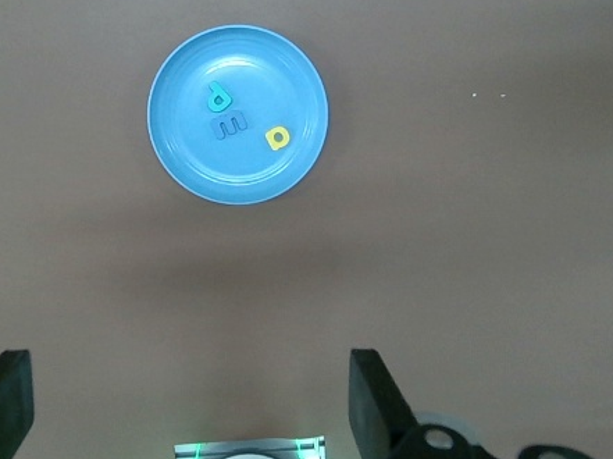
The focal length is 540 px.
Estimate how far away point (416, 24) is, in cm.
59.2
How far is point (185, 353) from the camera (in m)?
0.669
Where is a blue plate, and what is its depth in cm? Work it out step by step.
Location: (236, 99)
Opposite edges: (148, 114), (327, 114)
Span in the image = 327 - 148 = 179 px
Real span ≈ 19.6 cm
Depth = focal length × real span / span in the image = 540 × 19.6 / 179 = 59.1 cm
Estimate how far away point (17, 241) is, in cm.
64.4
